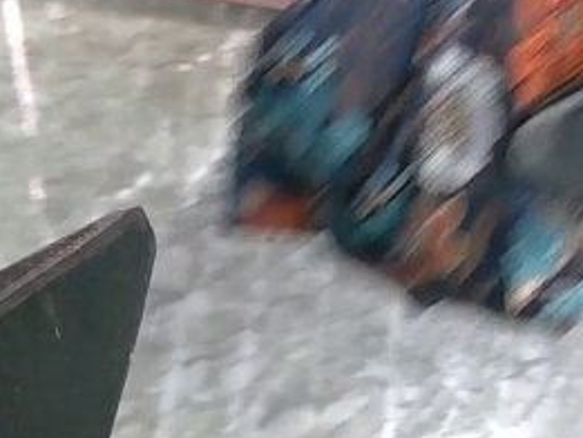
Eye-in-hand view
[request] Is point (387, 410) farther from the camera than point (289, 157)?
[reply] Yes.
[request] Is point (97, 275) farther from the camera than point (546, 115)?
[reply] No.
[request] Is point (380, 251) farther from the camera than point (130, 282)?
[reply] Yes.
[request] So how far away from us is point (423, 217) in this picture? A rough figure will do. Write numbers in words.
[reply] Seventeen centimetres.
[request] I'd like to know the distance between point (423, 217) and point (130, 282). A rough figure will do. Write numbers in words.
[reply] Five centimetres.
[request] Distance between point (97, 275) and point (546, 115) please
A rough figure will do. Write numbers in words.
[reply] Ten centimetres.
